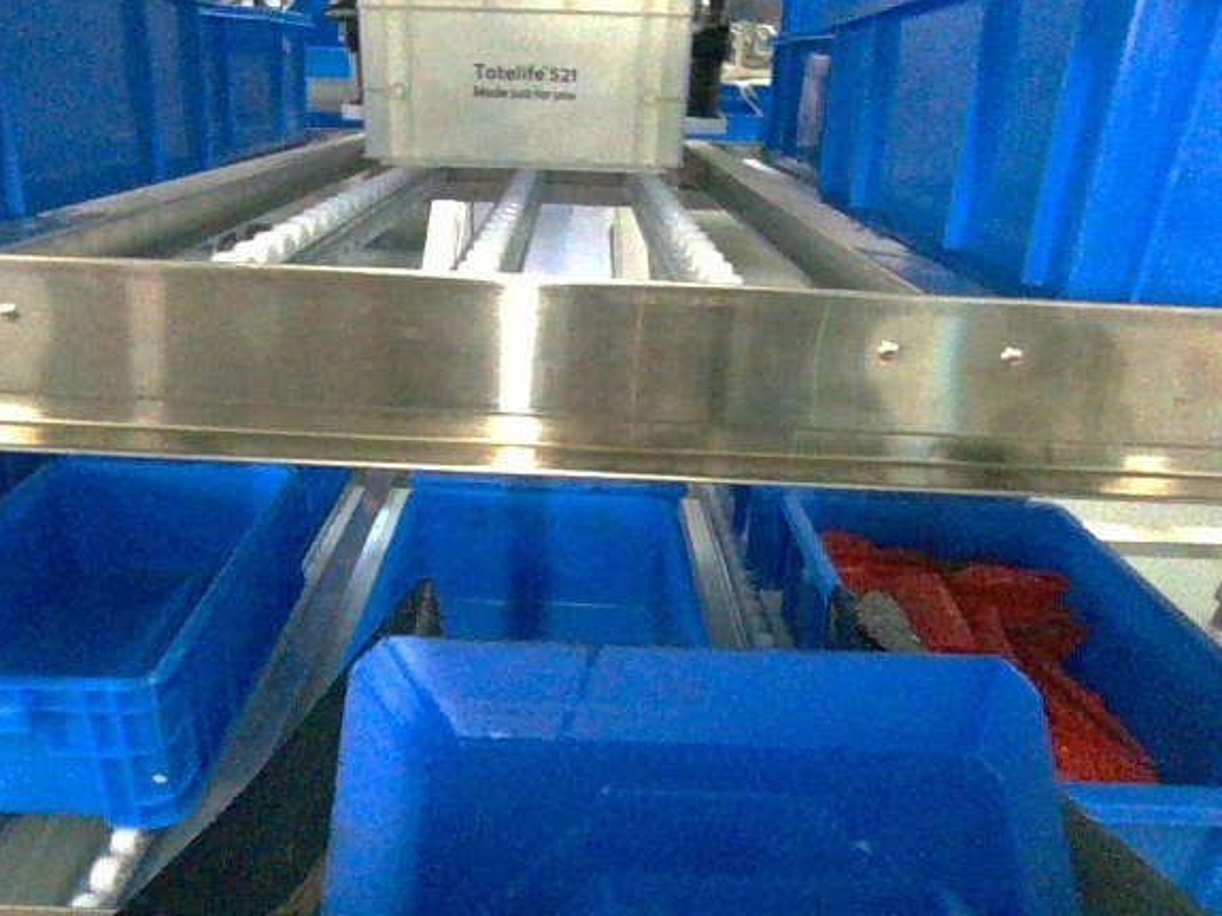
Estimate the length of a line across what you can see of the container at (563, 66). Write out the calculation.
Physical span ≈ 37.4 cm
Edge pixels: (361, 60), (686, 70)
Span in the image = √((686 - 361)² + (70 - 60)²) = 325 px
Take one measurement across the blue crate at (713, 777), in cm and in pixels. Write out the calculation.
Physical span ≈ 5.1 cm
Edge pixels: (338, 777), (1050, 777)
Span in the image = 1050 - 338 = 712 px
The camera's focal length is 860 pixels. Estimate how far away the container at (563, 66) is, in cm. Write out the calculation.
Distance = focal length × physical span / span in the image = 860 × 37.4 / 325 = 99.0 cm
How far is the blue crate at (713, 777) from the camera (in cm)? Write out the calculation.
Distance = focal length × physical span / span in the image = 860 × 5.1 / 712 = 6.2 cm
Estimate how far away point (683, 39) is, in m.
0.966
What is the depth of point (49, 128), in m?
0.550
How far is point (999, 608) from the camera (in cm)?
97.8
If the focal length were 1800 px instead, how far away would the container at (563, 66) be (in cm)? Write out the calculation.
Distance = focal length × physical span / span in the image = 1800 × 37.4 / 325 = 207.1 cm
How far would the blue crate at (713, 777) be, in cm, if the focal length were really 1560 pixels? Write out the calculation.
Distance = focal length × physical span / span in the image = 1560 × 5.1 / 712 = 11.2 cm
